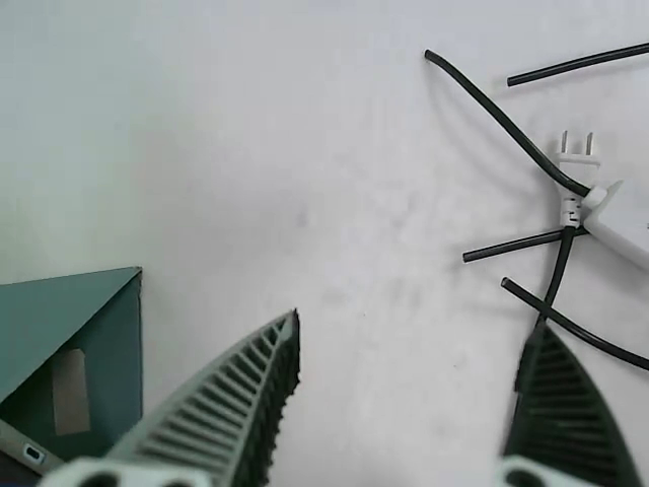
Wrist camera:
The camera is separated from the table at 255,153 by 0.26 meters.
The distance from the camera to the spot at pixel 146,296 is 0.26 meters.
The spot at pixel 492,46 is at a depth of 0.24 meters.
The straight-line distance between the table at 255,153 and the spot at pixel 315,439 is 0.16 meters.
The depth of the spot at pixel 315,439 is 0.24 meters.
